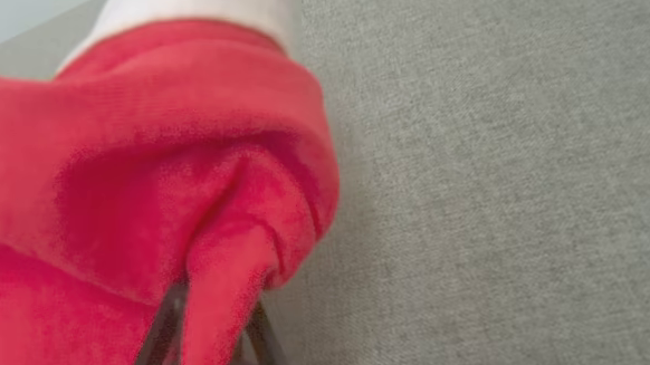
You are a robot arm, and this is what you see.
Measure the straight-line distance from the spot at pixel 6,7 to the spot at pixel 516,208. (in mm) 504 mm
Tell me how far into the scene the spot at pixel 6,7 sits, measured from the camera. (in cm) 48.7 cm
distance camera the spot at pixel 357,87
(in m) 0.212 m
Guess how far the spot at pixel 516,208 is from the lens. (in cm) 15.5 cm
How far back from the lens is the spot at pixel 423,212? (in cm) 16.3 cm
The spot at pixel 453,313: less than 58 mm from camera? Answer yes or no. No
